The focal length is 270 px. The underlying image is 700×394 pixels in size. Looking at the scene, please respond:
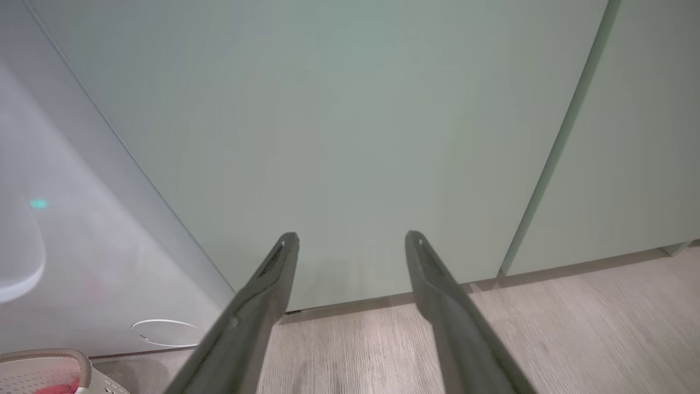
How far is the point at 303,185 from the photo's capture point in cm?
28.4

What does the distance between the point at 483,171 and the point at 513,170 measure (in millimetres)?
37

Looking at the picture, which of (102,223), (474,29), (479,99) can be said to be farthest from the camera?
(102,223)

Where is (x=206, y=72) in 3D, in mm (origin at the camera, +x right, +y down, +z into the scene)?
(-112, -114, 203)

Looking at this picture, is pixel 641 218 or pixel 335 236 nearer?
pixel 335 236

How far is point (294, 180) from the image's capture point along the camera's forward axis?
28.0cm

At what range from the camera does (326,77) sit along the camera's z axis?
217 mm

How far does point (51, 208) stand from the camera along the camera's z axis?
250 millimetres

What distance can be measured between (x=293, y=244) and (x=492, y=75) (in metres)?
0.24

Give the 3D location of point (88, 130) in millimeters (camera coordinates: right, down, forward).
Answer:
(-224, -76, 218)

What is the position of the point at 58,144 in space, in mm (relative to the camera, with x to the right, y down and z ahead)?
(-244, -62, 210)

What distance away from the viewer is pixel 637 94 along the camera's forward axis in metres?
0.26

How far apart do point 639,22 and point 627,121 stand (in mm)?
105

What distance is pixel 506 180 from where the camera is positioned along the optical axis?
316 mm

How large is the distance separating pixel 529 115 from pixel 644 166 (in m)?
0.21

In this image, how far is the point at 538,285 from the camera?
539 millimetres

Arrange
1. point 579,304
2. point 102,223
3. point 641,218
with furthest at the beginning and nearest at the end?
point 579,304, point 641,218, point 102,223

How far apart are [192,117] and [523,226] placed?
423 mm

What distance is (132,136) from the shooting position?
9.01 inches

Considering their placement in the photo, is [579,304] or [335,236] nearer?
[335,236]

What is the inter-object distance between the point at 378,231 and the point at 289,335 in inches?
12.46

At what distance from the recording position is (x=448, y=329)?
0.07m

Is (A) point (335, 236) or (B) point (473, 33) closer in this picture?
(B) point (473, 33)
